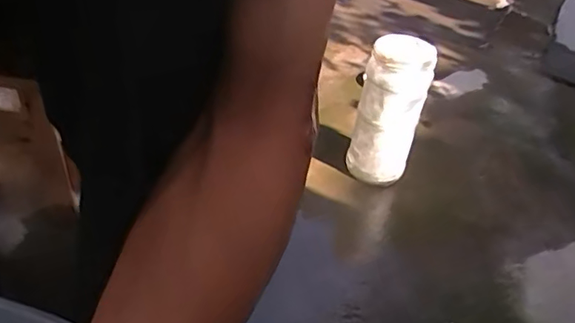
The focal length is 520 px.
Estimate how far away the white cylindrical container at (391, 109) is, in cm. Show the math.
Edge pixels: (410, 35), (364, 182)
True span ≈ 19.6 cm
Span in the image = √((410 − 364)² + (182 − 35)²) = 154 px
Depth = focal length × true span ÷ span in the image = 520 × 19.6 ÷ 154 = 66.2 cm
